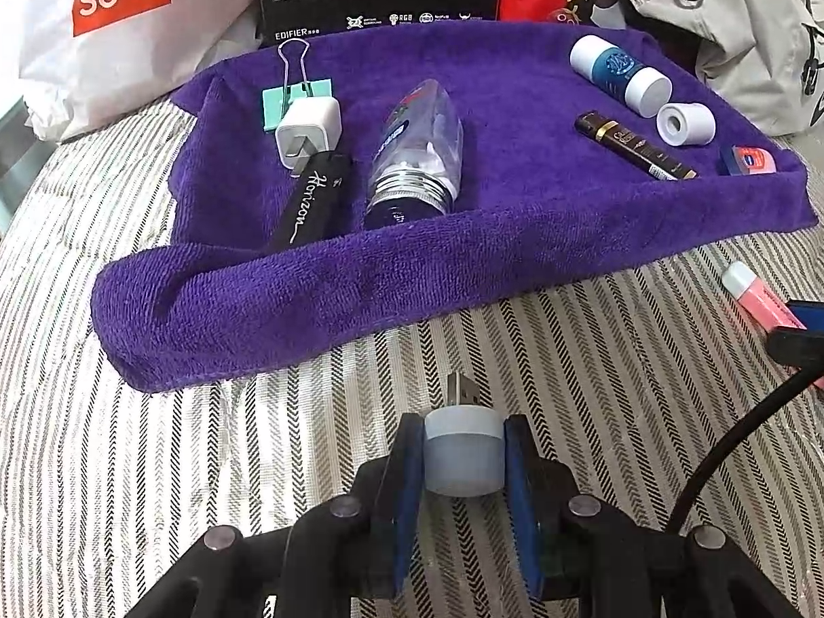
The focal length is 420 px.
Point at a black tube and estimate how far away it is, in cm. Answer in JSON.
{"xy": [309, 199], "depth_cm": 15.6}
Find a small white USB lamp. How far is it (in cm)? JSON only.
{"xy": [461, 457], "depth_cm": 10.6}
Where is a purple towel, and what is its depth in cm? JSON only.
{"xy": [347, 297], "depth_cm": 12.7}
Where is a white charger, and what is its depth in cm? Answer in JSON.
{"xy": [307, 133], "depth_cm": 17.0}
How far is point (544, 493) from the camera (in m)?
0.085
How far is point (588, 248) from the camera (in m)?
0.151
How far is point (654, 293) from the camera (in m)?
0.166
